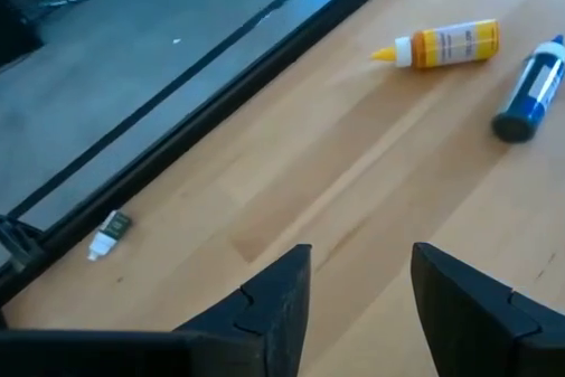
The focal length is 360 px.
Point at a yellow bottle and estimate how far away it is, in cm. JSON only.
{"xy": [460, 43], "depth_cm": 34.1}
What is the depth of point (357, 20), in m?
0.428
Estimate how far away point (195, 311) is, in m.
0.294
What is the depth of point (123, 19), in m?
2.205
